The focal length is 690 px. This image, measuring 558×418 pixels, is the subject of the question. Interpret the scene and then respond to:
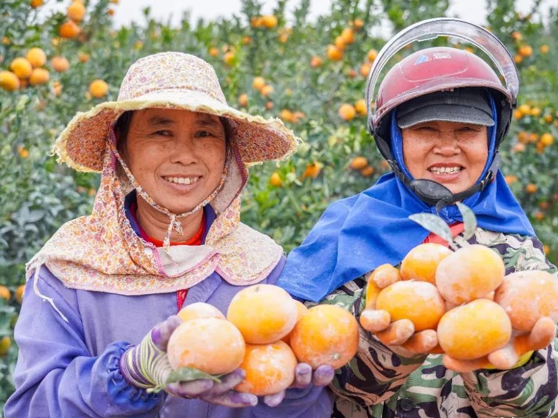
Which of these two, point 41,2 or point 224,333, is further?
point 41,2

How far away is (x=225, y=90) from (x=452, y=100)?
2.60m

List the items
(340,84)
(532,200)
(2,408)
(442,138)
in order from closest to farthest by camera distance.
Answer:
(442,138)
(2,408)
(340,84)
(532,200)

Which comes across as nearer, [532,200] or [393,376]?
[393,376]

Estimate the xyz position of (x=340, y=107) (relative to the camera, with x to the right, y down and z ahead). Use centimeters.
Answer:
(38, -62, 419)

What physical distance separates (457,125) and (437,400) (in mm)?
693

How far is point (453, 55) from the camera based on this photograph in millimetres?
1813

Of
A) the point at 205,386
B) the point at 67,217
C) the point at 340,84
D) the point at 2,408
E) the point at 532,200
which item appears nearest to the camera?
the point at 205,386

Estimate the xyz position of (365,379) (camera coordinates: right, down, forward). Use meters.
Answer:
(0.19, 0.37, 1.50)

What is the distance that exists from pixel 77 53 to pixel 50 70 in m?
1.10

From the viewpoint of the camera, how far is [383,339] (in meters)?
1.33

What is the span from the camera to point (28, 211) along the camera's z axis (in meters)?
2.96

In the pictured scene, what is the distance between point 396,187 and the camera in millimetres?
1894

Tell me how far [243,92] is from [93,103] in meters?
0.90

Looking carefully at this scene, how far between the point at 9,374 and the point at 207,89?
141 cm

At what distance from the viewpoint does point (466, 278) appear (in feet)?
4.08

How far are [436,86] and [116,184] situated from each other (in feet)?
2.80

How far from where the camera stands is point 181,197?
5.84ft

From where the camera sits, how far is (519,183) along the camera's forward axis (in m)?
5.45

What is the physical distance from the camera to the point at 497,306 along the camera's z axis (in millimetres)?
1238

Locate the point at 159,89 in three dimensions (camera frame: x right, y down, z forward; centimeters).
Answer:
(-31, -31, 179)

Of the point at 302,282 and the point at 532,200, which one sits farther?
the point at 532,200

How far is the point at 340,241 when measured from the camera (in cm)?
176
